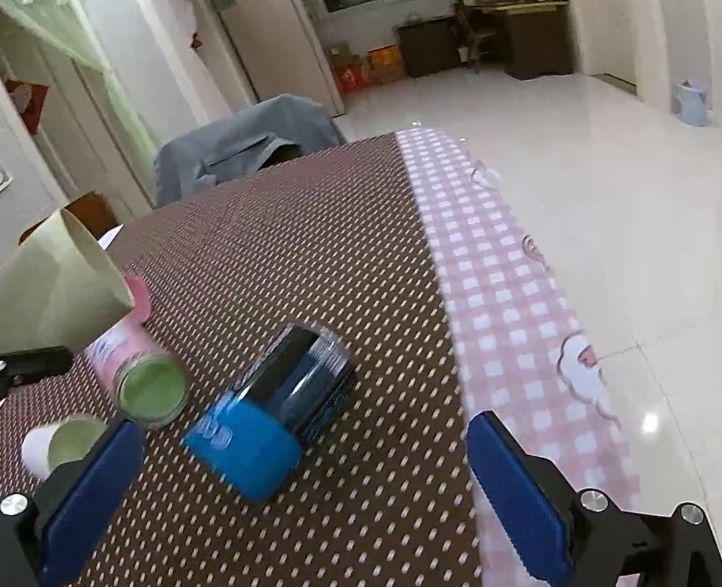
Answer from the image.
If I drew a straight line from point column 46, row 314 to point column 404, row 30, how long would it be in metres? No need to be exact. I'd say 4.60 m.
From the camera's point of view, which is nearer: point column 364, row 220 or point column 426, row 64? Point column 364, row 220, by the look of it.
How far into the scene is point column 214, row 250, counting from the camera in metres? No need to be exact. 0.53 m, roughly.
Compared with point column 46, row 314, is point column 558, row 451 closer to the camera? no
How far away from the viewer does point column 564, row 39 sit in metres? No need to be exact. Roughly 2.85 m from the viewpoint.
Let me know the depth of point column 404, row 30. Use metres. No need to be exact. That's 3.73 m.
